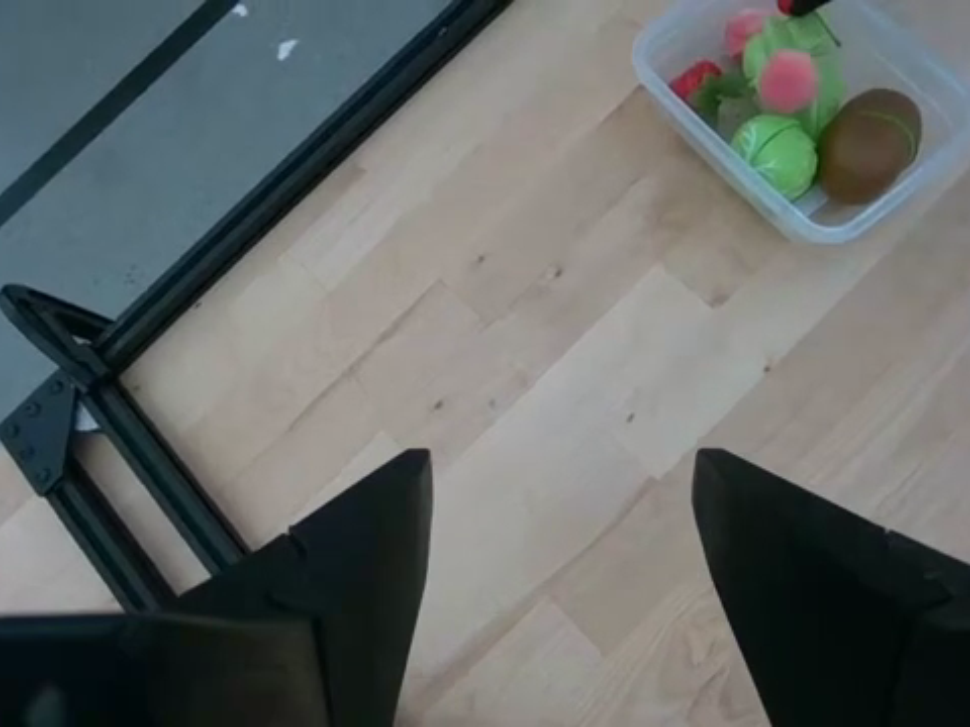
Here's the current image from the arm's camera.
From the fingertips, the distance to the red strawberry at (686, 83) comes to 0.366 m.
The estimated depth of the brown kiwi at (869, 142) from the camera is 0.353 m.
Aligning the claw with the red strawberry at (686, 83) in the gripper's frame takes 0.098 m to the right and 0.085 m up.
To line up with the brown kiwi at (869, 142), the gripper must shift right.
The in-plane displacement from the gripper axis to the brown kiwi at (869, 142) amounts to 0.185 m to the right and 0.051 m up.
